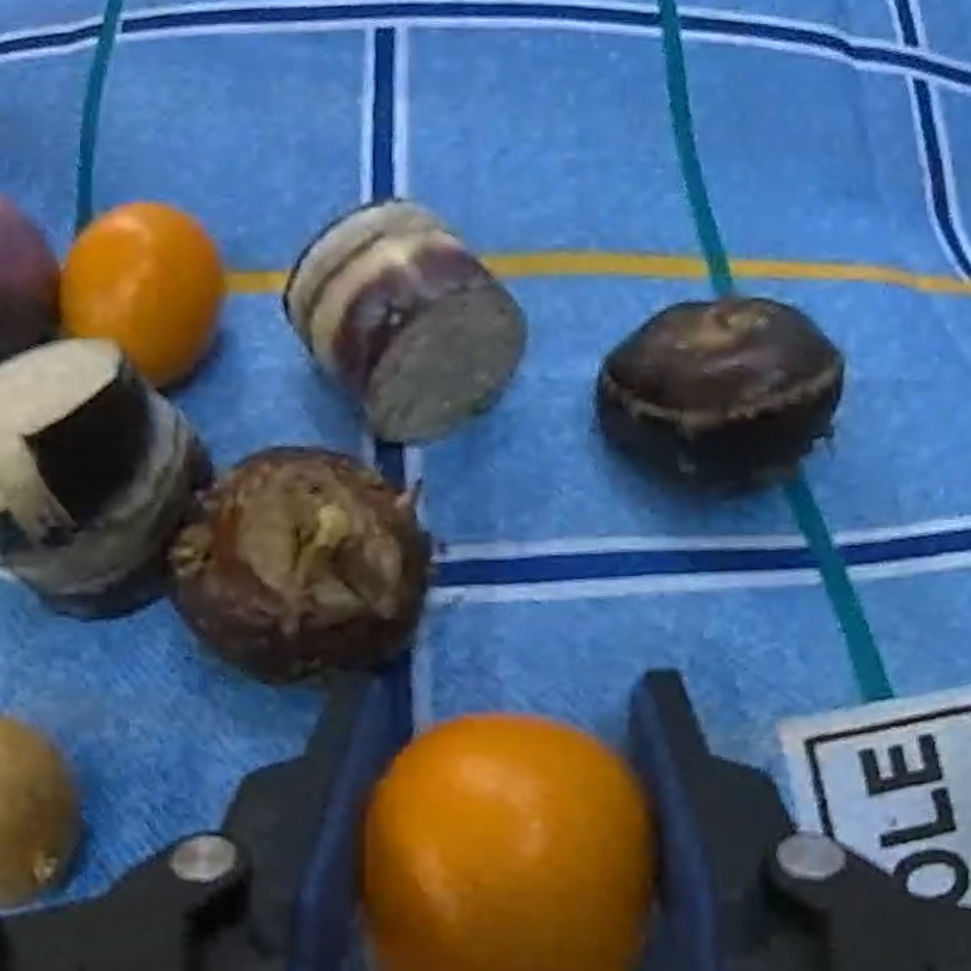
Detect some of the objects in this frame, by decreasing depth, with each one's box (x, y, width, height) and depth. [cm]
dark brown chestnut: [596, 296, 249, 193]; 14.3 cm
dark brown chestnut: [171, 447, 260, 236]; 12.0 cm

